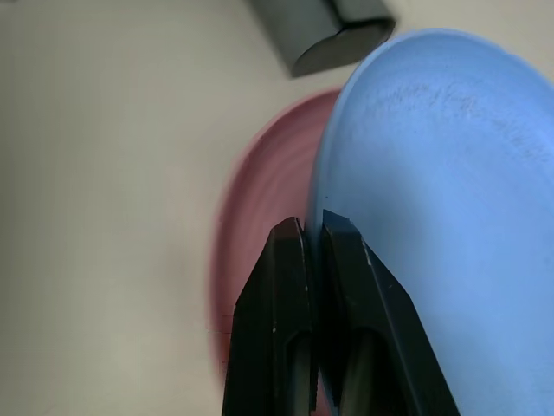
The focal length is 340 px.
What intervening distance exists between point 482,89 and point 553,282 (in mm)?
96

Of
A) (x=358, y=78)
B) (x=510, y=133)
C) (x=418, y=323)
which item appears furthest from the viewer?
(x=510, y=133)

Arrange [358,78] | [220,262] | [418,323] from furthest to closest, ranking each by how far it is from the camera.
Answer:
[220,262] → [358,78] → [418,323]

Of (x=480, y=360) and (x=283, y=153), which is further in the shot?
(x=283, y=153)

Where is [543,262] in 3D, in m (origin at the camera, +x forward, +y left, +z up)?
(0.159, -0.128, -0.026)

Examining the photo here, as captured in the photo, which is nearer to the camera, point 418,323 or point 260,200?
point 418,323

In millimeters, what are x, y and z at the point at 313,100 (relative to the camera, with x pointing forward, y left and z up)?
(186, -22, 58)

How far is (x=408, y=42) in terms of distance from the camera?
13.2 centimetres

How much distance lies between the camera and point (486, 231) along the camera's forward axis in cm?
15.4

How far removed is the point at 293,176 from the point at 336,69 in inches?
3.24

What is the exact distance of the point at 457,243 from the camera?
144 millimetres

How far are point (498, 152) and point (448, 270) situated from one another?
7.7 centimetres

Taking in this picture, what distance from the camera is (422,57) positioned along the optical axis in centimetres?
14.2

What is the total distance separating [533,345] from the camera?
13.8 cm

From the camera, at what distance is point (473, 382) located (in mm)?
123

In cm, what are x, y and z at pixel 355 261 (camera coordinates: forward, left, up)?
(7.0, -1.7, -1.1)

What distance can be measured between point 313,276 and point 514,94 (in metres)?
0.158

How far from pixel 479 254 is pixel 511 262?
0.019 metres

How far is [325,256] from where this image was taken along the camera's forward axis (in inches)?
2.98

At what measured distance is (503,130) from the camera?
0.561ft

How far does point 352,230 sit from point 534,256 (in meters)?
0.134

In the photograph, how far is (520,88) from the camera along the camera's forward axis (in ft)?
0.541
